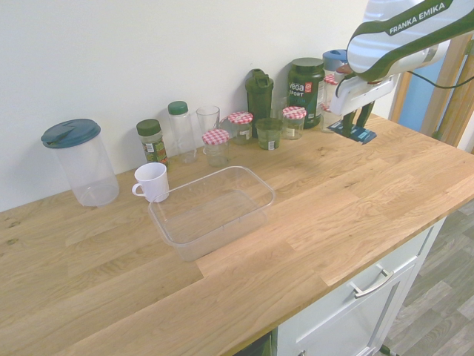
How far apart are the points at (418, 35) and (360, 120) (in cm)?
36.6
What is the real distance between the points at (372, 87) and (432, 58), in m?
0.171
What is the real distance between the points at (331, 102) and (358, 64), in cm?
16.0
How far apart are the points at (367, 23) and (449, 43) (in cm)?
14.9
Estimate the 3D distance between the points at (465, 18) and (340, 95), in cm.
28.5
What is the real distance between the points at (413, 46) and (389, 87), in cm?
31.6
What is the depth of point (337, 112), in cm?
65.6
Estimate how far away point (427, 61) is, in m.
0.507
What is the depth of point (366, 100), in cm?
68.7
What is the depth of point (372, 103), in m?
0.722
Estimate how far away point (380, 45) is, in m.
0.459
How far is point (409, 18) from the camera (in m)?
0.409
